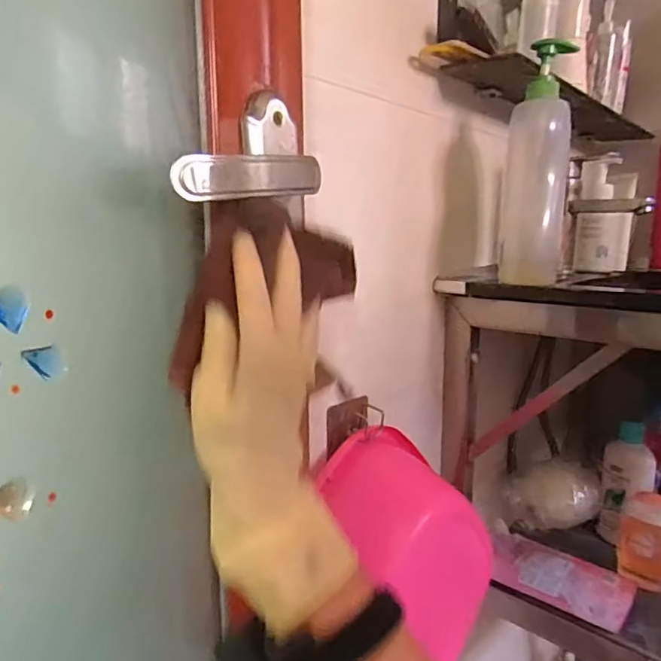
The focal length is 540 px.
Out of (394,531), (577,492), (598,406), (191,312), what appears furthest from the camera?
(598,406)

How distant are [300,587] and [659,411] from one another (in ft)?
2.384

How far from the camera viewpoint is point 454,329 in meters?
0.702

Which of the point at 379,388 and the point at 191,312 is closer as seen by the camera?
the point at 191,312

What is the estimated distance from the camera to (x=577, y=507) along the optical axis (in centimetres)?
79.8

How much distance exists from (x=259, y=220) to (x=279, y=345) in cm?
7.3

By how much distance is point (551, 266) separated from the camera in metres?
0.613

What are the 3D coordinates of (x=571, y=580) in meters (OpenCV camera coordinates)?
(0.302, 0.313, 0.672)

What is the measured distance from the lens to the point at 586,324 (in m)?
0.859

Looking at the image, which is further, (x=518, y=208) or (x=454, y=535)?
(x=518, y=208)

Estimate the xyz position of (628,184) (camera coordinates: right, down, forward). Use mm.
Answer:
(511, -251, 922)

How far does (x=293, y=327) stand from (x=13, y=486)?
0.162m

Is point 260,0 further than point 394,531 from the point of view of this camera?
No

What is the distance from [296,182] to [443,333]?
407 mm

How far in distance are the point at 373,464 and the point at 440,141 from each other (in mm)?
396

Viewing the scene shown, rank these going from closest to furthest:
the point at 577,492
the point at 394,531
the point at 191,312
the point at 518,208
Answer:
the point at 191,312 → the point at 394,531 → the point at 518,208 → the point at 577,492

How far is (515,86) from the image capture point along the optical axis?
69.6cm

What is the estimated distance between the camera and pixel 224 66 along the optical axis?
328 millimetres

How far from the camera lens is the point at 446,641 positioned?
50.8cm

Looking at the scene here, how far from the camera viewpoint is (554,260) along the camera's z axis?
2.000 feet

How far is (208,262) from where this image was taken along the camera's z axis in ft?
1.035

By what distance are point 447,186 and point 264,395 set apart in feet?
1.686

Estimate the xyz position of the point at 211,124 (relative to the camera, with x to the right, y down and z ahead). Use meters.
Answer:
(-0.072, -0.125, 0.326)
